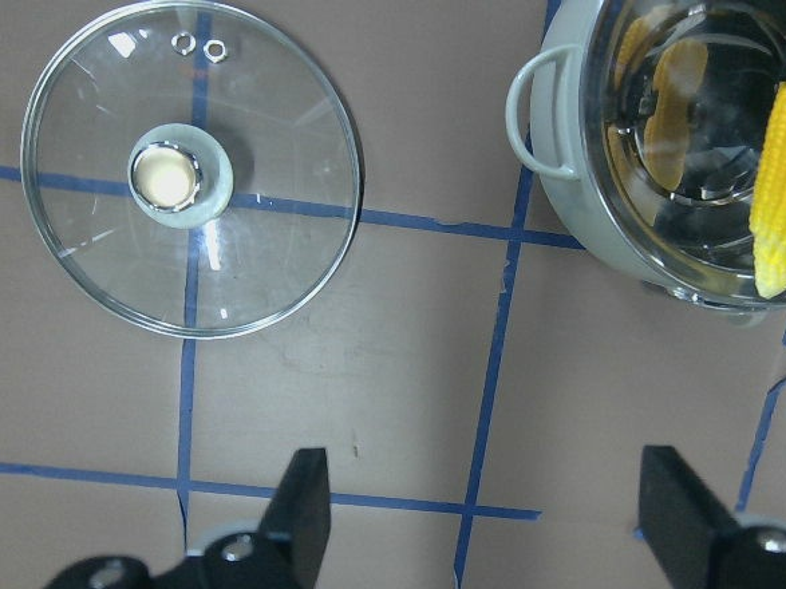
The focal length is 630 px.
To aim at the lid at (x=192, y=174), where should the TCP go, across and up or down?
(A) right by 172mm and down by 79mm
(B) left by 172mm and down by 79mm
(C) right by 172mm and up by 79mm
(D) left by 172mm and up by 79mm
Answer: D
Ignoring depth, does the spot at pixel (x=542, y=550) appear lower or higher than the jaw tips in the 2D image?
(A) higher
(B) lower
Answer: B
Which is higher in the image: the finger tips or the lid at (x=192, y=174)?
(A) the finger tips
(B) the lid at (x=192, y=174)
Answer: B
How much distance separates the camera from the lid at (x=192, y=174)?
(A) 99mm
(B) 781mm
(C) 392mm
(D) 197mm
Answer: C
